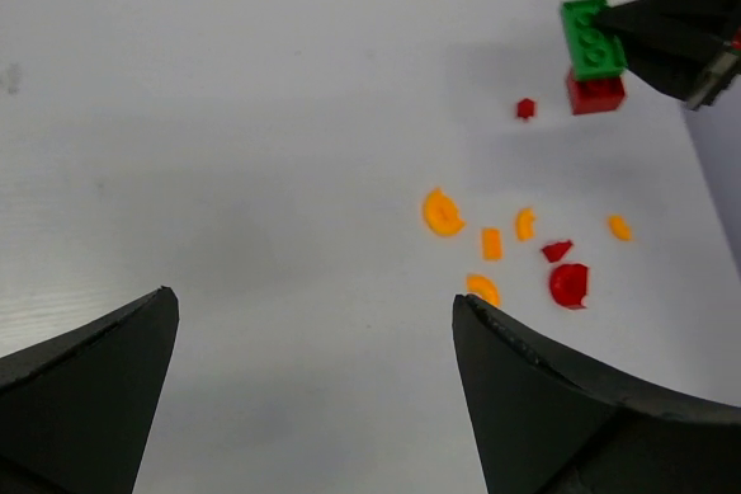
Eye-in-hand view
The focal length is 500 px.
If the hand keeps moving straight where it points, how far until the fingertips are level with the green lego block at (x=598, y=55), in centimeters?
~24 cm
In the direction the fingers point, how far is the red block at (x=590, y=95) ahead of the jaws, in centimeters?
~22 cm
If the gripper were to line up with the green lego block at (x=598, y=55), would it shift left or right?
right
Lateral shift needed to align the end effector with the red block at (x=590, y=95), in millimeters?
right by 186 mm
